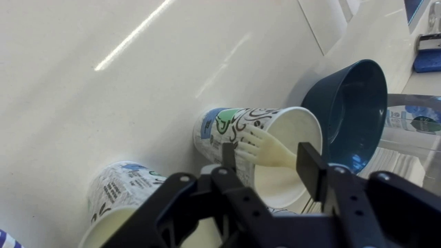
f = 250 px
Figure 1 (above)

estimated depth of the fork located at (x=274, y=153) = 184 mm.
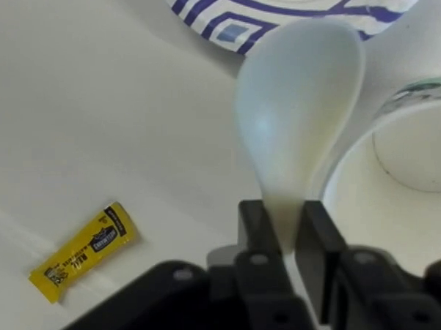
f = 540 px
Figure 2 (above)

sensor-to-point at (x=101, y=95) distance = 336 mm.
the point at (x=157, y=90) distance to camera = 323 mm.
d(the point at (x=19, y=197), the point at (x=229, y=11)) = 215 mm.
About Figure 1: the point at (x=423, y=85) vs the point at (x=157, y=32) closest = The point at (x=157, y=32).
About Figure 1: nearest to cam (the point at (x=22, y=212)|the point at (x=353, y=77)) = The point at (x=22, y=212).
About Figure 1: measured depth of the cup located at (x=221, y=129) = 225 mm.
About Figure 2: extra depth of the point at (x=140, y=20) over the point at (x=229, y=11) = 42 mm.
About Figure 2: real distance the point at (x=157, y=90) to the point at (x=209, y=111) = 35 mm.
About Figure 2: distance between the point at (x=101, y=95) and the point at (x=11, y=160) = 92 mm.
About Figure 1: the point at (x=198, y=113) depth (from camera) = 281 mm.
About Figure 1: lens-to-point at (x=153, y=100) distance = 248 mm.
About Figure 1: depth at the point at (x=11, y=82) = 183 mm.
